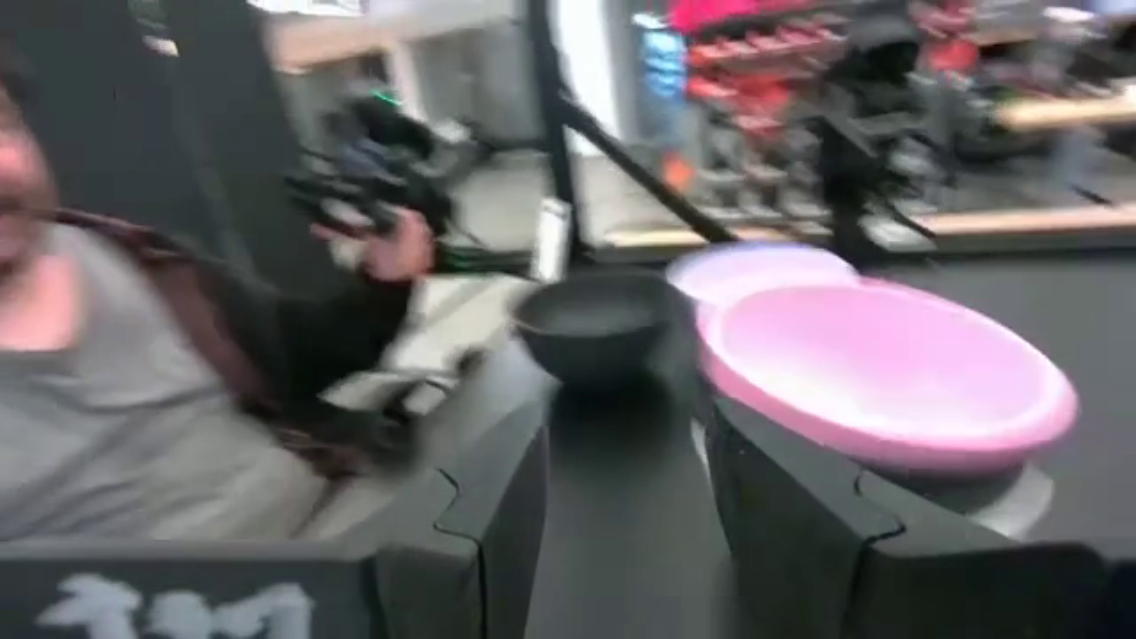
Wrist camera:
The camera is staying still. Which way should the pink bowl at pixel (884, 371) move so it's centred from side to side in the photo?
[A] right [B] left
[B] left
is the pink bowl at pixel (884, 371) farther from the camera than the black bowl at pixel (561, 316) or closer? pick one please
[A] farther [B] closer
[B] closer
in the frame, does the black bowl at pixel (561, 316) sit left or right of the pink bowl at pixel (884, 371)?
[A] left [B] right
[A] left
